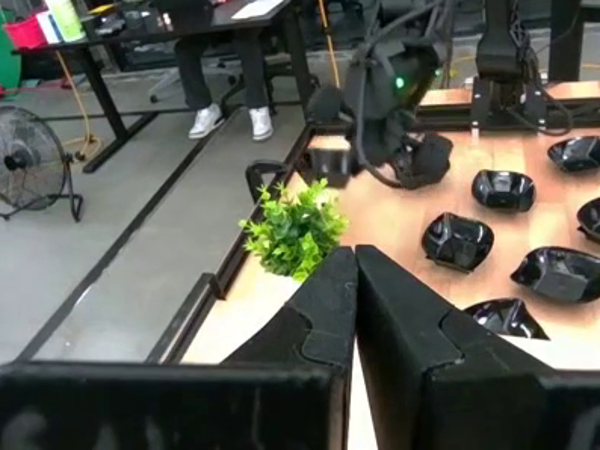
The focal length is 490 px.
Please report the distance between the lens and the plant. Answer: 0.546 meters
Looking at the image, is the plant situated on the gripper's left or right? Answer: Left
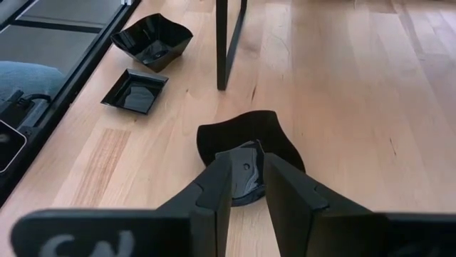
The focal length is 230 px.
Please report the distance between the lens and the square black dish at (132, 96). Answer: 0.292 meters
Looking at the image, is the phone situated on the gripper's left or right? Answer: Left
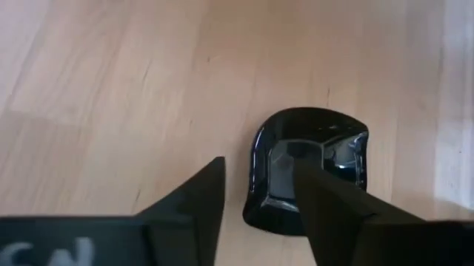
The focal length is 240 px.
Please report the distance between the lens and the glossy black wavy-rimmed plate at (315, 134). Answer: 0.154 meters
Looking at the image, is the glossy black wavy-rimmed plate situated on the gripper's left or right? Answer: Right
